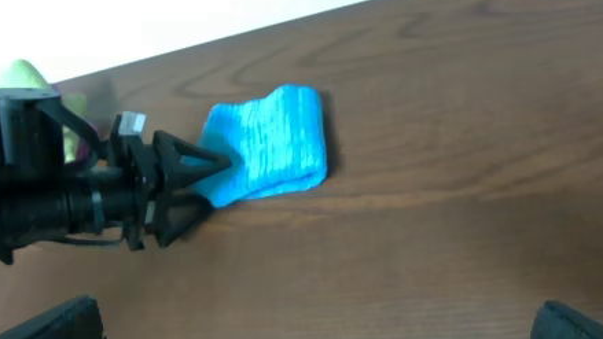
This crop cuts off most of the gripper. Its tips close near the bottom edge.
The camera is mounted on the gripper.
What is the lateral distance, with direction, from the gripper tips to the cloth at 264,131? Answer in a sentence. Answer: Compared with the fingertips, the cloth at 264,131 sits off to the side by 56 millimeters left.
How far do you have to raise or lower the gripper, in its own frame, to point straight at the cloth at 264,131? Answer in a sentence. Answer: The up/down move of the end effector in its own frame that lines it up with the cloth at 264,131 is 92 millimeters down.
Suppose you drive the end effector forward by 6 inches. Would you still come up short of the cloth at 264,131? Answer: Yes
